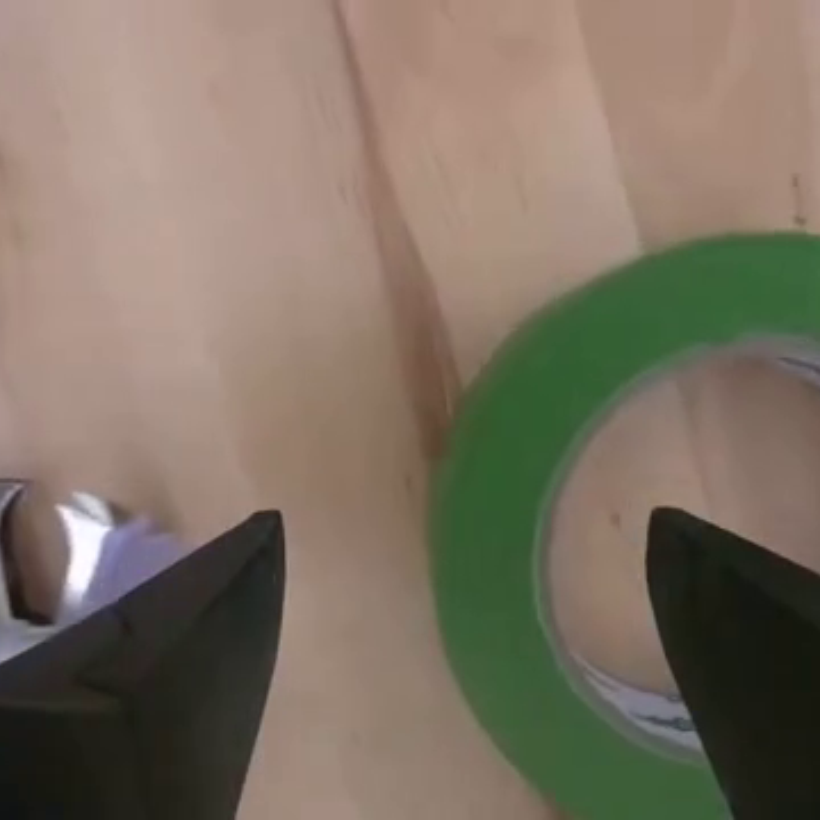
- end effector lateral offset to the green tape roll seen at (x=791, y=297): right: 2.4 in
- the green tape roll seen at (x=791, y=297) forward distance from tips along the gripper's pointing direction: 1.5 in
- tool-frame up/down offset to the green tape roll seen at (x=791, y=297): up: 1.1 in
